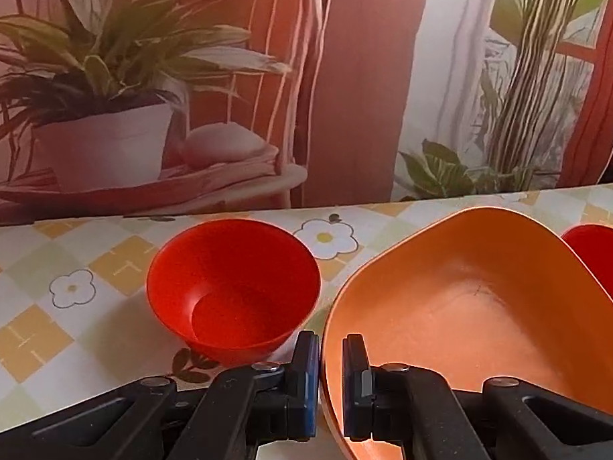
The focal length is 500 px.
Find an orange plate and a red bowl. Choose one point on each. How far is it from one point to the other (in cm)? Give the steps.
Orange plate: at (479, 296), depth ≈ 21.8 cm
Red bowl: at (230, 287), depth ≈ 38.9 cm
Offset in the image plane ≈ 14.6 cm
Depth offset = 38.9 − 21.8 = 17.1 cm
Total distance = √(offset in the image plane² + depth offset²) = √(14.6² + 17.1²) = 22.5 cm
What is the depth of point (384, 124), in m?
0.58
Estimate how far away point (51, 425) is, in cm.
7.2
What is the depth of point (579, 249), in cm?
41.9
